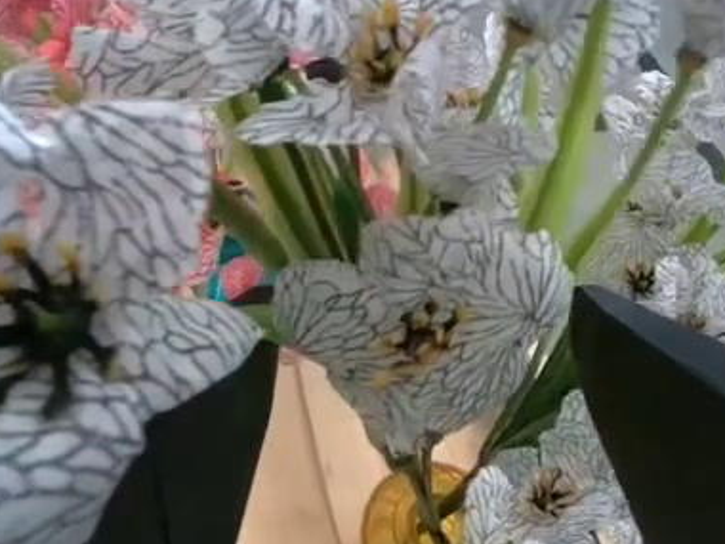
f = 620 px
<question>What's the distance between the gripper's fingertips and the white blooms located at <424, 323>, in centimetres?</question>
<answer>0.6cm</answer>
